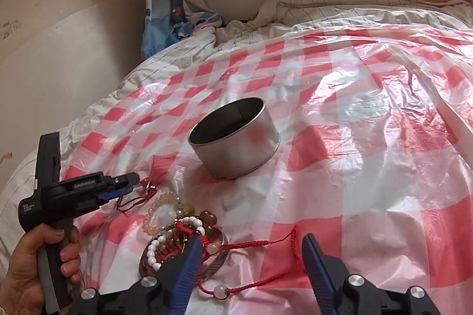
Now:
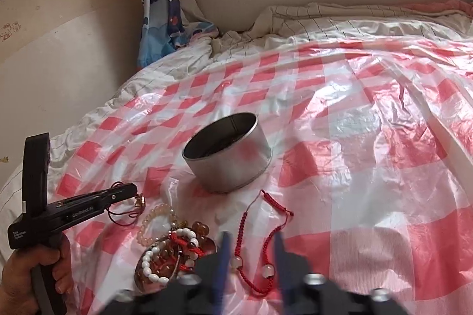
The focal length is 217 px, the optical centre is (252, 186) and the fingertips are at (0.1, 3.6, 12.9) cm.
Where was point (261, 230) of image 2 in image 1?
[270, 215]
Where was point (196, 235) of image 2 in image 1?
[203, 223]
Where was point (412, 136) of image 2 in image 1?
[422, 121]
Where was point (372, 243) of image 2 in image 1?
[385, 228]
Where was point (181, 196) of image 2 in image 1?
[187, 184]
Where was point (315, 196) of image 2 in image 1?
[326, 180]
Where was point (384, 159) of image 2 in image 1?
[395, 143]
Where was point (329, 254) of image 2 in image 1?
[341, 239]
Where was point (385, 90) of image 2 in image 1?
[394, 75]
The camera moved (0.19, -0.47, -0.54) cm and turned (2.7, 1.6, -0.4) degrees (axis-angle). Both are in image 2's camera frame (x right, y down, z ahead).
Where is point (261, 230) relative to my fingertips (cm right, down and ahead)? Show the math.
Same point in image 1: (270, 215)
Lens distortion: small
With the camera's turn undone = (270, 215) rotated by (-2.7, -1.6, 0.4) degrees = (264, 226)
Shift in y = 226 − 230 = -4 px, too small to triangulate
Depth ≈ 18.2 cm
Right of the camera = (x − centre x) × depth ÷ focal length = (261 − 252) × 18.2 ÷ 217 = 0.8 cm
Down from the camera = (y − centre y) × depth ÷ focal length = (230 − 186) × 18.2 ÷ 217 = 3.7 cm
From the fingertips = (right, down, depth) − fingertips = (0.8, 3.7, 18.2) − (0.1, 3.6, 12.9) = (0.7, 0.1, 5.3) cm
Would closing now pinch that exact spot? no
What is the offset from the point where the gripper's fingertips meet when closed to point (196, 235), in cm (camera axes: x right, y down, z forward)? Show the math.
Same point in image 1: (203, 223)
Lens distortion: small
With the camera's turn undone = (203, 223) rotated by (-2.7, -1.6, 0.4) degrees = (196, 234)
Shift in y = 234 − 235 = -1 px, too small to triangulate
Depth ≈ 20.1 cm
Right of the camera ≈ -5.4 cm
Down from the camera ≈ 4.7 cm
From the fingertips = (right, down, depth) − fingertips = (-5.4, 4.7, 20.1) − (0.1, 3.6, 12.9) = (-5.5, 1.1, 7.2) cm
Would closing now pinch that exact spot? no
